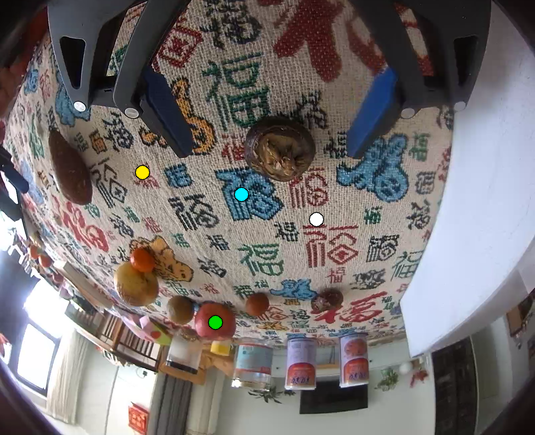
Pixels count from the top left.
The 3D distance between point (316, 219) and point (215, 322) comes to 8.4 in.
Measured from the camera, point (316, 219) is 6.6 in away.
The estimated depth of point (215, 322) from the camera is 10.3 in.
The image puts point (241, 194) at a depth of 6.3 in.
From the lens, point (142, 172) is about 6.0 in away.
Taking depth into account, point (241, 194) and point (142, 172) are 3.6 in apart.
